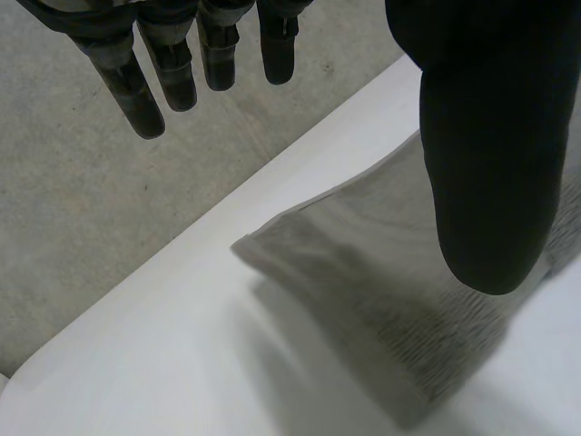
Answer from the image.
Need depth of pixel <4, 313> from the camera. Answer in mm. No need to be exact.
567
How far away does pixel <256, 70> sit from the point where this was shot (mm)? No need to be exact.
660
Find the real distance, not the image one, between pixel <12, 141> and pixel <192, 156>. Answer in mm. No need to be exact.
266
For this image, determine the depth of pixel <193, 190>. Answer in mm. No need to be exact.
653
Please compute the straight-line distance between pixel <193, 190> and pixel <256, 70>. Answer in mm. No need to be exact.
251
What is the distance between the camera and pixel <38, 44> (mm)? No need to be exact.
521
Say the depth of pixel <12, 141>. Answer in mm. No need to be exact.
529
